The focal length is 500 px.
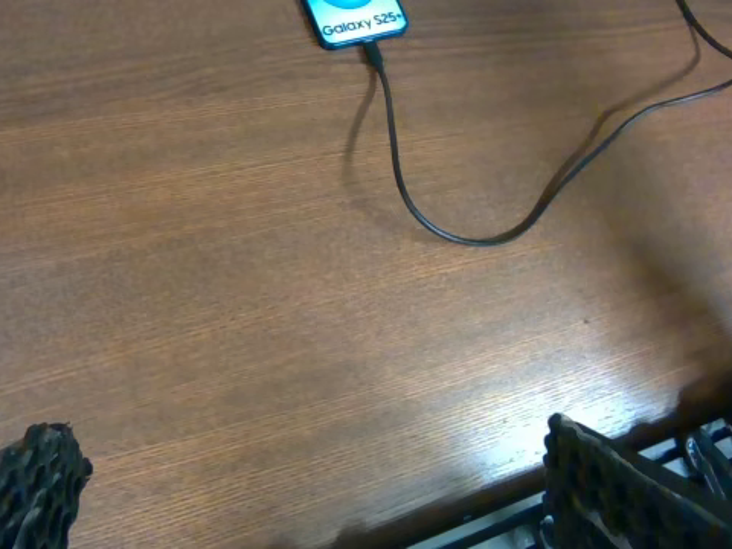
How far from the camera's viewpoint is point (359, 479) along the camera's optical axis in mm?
310

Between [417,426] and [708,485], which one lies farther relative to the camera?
[708,485]

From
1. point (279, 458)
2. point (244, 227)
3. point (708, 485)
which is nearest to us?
point (279, 458)

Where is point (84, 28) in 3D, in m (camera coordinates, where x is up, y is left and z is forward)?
(0.173, 0.197, 0.327)

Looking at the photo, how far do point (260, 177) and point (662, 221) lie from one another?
0.331 m

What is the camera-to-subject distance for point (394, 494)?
1.029 feet

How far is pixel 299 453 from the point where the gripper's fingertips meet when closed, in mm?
224

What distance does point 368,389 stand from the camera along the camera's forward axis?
0.325 metres

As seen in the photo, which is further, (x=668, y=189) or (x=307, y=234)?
(x=668, y=189)

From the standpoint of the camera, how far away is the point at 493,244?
14.93 inches

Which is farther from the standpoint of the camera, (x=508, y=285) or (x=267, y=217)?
(x=508, y=285)

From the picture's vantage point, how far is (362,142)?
14.50 inches

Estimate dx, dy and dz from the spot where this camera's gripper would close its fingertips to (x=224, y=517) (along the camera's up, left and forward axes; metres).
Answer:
(-0.109, 0.072, 0.187)

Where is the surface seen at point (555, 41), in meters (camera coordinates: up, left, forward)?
(0.203, -0.165, 0.448)

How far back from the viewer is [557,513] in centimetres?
9.6

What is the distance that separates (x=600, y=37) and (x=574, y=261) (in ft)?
0.725

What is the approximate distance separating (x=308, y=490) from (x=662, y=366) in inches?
11.12

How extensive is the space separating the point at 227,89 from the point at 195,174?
0.071 metres

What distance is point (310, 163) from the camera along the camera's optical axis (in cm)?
35.2

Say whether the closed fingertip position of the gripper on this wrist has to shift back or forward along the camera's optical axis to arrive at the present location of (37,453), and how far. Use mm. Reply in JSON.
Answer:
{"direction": "back", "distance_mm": 18}

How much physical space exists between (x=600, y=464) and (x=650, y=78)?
19.22 inches

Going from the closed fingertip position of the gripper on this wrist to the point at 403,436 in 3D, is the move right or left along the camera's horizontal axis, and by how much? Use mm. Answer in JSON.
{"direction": "right", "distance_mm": 34}

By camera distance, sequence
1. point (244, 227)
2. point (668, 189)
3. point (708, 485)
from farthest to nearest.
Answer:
point (668, 189)
point (708, 485)
point (244, 227)

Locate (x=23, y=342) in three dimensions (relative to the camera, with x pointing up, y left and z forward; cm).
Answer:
(-4.0, 20.1, 27.1)

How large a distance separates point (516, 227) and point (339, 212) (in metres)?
0.138

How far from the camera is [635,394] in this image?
1.254 ft

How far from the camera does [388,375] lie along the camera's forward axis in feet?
1.086
